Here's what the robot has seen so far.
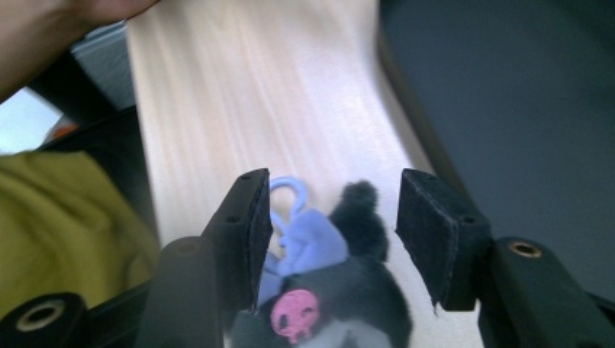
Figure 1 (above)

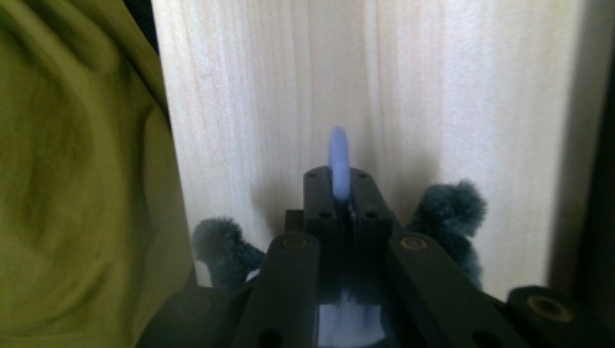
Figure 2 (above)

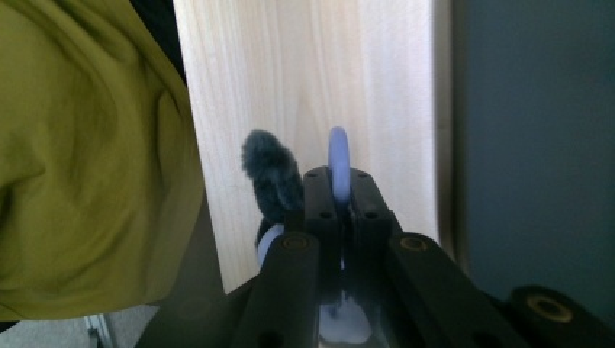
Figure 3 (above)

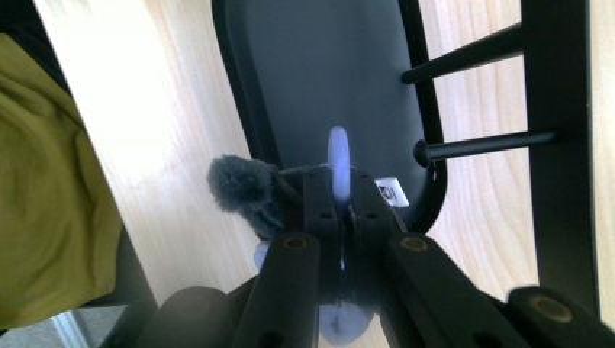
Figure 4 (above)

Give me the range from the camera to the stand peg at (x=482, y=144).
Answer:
99 mm
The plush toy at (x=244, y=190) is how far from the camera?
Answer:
107 mm
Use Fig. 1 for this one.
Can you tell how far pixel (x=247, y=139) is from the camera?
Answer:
191 mm
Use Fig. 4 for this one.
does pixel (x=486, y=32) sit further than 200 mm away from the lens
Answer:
Yep
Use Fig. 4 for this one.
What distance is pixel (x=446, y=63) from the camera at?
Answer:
179 mm
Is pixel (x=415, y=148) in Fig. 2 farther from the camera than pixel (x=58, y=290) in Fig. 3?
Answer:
Nope
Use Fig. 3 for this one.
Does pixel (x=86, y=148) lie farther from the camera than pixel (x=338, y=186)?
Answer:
Yep
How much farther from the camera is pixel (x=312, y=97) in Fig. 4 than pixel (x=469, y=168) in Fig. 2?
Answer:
163 mm
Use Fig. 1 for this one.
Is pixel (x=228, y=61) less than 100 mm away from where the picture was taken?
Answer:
Nope
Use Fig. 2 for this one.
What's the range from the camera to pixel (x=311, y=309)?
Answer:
52 mm
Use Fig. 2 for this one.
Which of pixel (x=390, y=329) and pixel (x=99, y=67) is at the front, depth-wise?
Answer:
Pixel (x=390, y=329)
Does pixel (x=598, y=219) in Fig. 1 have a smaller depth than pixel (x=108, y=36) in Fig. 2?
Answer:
Yep
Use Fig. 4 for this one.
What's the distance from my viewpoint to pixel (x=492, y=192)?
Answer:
288 mm
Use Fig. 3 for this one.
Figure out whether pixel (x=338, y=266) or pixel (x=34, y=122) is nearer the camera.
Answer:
Pixel (x=338, y=266)
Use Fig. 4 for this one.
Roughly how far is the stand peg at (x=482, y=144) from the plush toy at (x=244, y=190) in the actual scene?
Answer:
78 mm
